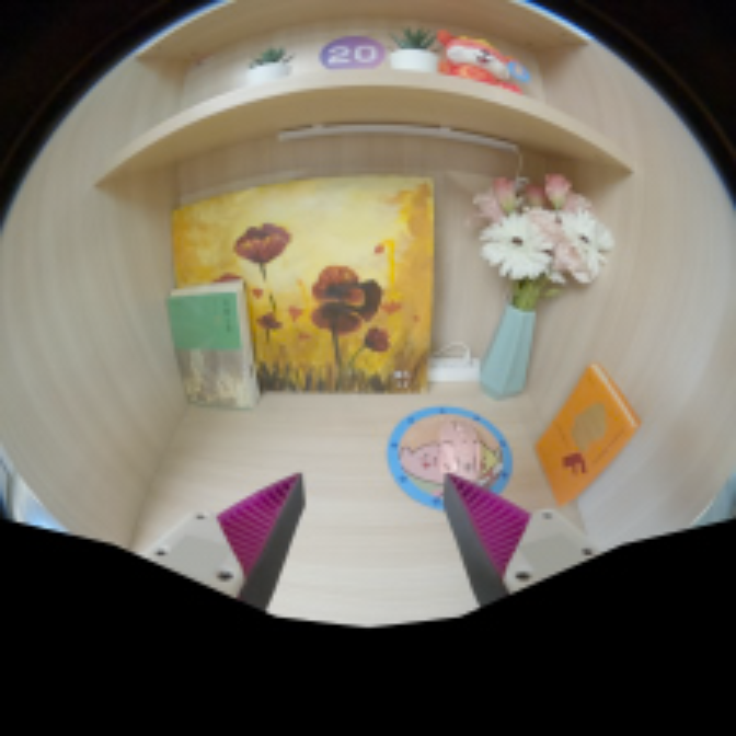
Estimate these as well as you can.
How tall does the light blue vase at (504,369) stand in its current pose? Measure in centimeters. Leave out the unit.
19.4

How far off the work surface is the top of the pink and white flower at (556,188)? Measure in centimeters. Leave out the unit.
43.6

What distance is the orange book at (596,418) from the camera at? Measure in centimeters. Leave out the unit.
29.8

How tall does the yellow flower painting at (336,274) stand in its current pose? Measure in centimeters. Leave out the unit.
38.0

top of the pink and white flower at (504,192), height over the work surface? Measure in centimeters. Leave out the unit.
40.6

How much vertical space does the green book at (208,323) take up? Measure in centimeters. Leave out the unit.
22.9

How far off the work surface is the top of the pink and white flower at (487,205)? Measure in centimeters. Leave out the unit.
37.9

